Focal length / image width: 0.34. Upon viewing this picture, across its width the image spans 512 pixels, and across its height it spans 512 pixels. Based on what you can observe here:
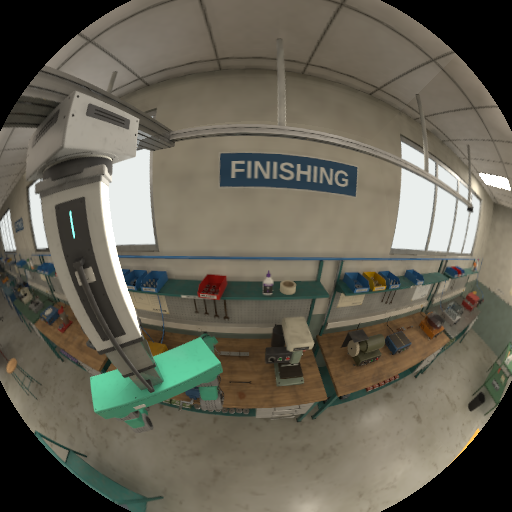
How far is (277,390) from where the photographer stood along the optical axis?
3.339 ft

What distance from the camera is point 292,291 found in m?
1.14

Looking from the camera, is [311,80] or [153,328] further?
[153,328]

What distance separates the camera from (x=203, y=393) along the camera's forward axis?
61.1cm

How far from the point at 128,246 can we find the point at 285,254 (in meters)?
1.32

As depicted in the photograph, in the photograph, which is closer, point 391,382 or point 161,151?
point 161,151

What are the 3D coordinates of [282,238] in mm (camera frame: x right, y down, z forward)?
(186, -123, 1192)

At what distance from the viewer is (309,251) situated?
4.047ft

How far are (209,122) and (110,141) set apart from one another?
37.17 inches

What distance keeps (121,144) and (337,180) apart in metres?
1.22

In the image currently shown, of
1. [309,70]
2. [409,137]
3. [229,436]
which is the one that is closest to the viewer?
[309,70]

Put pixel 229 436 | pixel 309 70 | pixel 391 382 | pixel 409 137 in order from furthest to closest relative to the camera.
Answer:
pixel 391 382
pixel 229 436
pixel 409 137
pixel 309 70

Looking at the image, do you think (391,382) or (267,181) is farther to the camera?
(391,382)

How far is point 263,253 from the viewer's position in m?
1.23

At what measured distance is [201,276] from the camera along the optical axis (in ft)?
4.22

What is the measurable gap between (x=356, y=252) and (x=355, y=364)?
1.01m

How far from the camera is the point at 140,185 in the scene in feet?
3.45

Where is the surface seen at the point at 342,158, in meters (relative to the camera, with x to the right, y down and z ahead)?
(0.616, -0.694, 0.978)

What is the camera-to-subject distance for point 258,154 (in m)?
0.97

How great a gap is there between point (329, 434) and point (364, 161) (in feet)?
8.78

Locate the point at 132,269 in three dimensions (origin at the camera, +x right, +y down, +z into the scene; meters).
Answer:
(-1.099, 0.120, 1.251)

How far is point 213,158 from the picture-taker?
3.197 feet

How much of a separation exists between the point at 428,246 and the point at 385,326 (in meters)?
1.11
